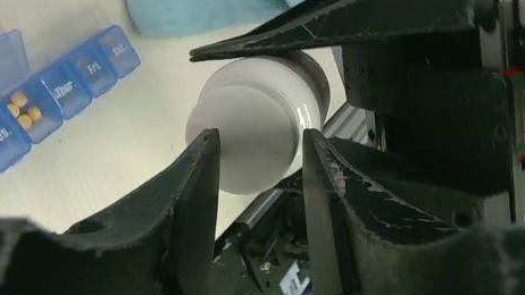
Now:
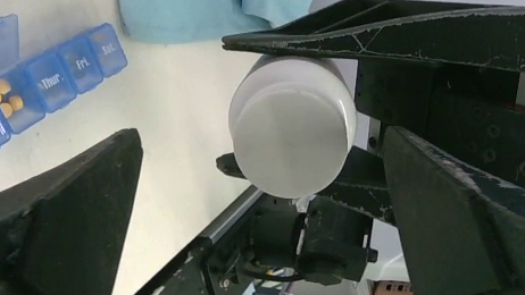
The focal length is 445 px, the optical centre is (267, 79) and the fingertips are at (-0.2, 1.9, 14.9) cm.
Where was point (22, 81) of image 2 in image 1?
[37, 92]
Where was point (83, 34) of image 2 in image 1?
[92, 39]
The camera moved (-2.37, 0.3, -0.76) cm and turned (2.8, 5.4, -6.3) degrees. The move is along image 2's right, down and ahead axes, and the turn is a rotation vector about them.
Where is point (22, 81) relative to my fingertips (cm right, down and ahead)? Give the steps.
In image 1: (37, 92)
Lens distortion: small
Corrected for the turn = (37, 92) rotated by (-2.8, -5.4, 6.3) degrees = (-21, 86)
Parallax in x = -21 - 22 = -43 px
Pixels from centre = -21 - 267 = -288 px
Depth = (focal length × move right - pixels from centre × move ahead) / parallax = (445 × (-2.37) - (-288) × (-0.76)) / (-43) = (-1054.65 - 218.88) / (-43) = -1273.53 / (-43) = 29.6 cm
Right of the camera ≈ -16.5 cm
Down from the camera ≈ 0.1 cm
Offset = (right, down, depth) - fingertips = (-16.5, 0.1, 29.6) - (-0.2, 1.9, 14.9) = (-16.3, -1.8, 14.7) cm
Between the fingers? no
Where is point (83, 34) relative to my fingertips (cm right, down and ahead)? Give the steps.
In image 1: (92, 39)
Lens distortion: small
Corrected for the turn = (92, 39) rotated by (-2.8, -5.4, 6.3) degrees = (47, 38)
Parallax in x = 47 - 83 = -36 px
Pixels from centre = 47 - 267 = -220 px
Depth = (focal length × move right - pixels from centre × move ahead) / parallax = (445 × (-2.37) - (-220) × (-0.76)) / (-36) = (-1054.65 - 167.2) / (-36) = -1221.85 / (-36) = 33.9 cm
Right of the camera = (x - centre x) × depth / focal length = (83 - 267) × 33.9 / 445 = -14.0 cm
Down from the camera = (y - centre y) × depth / focal length = (34 - 79) × 33.9 / 445 = -3.4 cm
Offset = (right, down, depth) - fingertips = (-14.0, -3.4, 33.9) - (-0.2, 1.9, 14.9) = (-13.8, -5.3, 19.0) cm
Between the fingers? no
